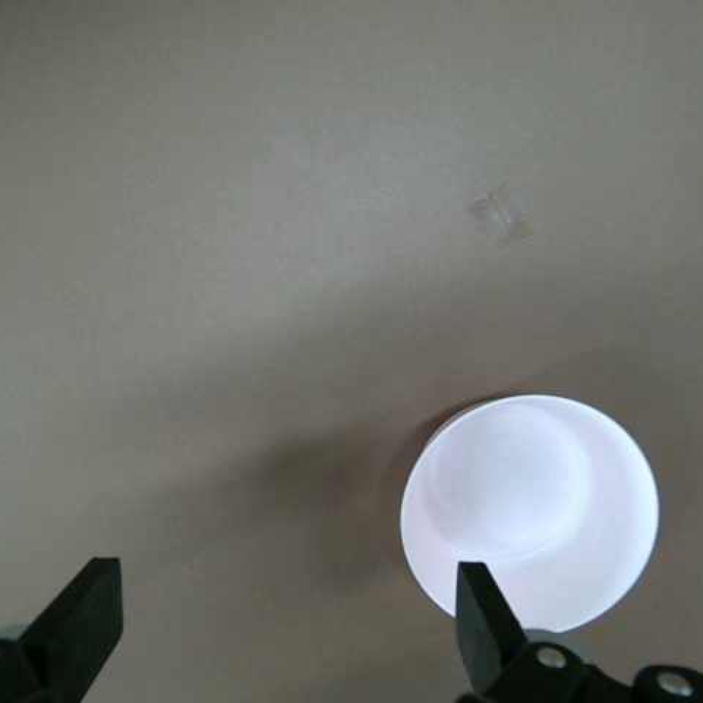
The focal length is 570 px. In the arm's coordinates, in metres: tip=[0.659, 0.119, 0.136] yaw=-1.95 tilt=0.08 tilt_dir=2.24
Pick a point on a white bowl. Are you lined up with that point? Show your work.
White bowl: pixel (532, 486)
Going straight down, the gripper lands at: (318, 431)
Error right in the picture: about 0.115 m
Error up in the picture: about -0.032 m
Picture right, in the arm's axes = (cos(yaw), sin(yaw)) = (cos(-1.95), sin(-1.95)) = (-0.370, -0.929)
Picture up, in the arm's axes = (-sin(yaw), cos(yaw)) = (0.929, -0.370)
Move = error right * picture right + error up * picture up = 0.115 * (-0.370, -0.929) + (-0.032) * (0.929, -0.370) = (-0.072, -0.095) m
Goal = tip + move = (0.659, 0.119) + (-0.072, -0.095) = (0.587, 0.024) m
Length of the move = sqrt((-0.072)^2 + (-0.095)^2) = 0.119 m
Lined up (within 0.02 m)? 0.119 >= 0.02, so no
